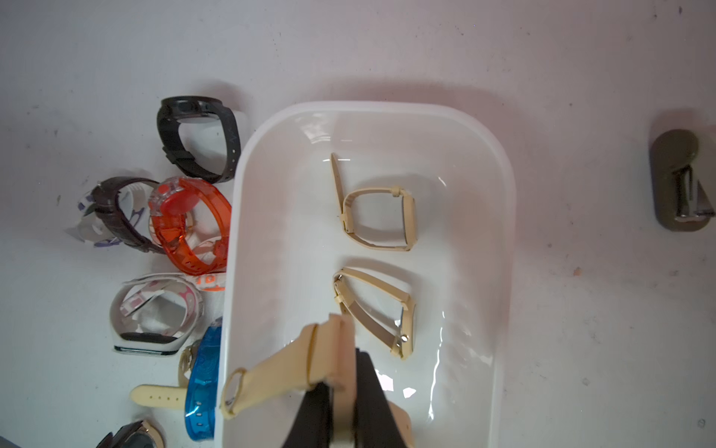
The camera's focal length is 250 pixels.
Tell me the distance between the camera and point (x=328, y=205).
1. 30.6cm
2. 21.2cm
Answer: 2
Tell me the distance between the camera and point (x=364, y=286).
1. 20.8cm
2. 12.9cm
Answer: 1
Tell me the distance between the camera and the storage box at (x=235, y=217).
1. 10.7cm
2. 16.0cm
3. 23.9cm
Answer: 2
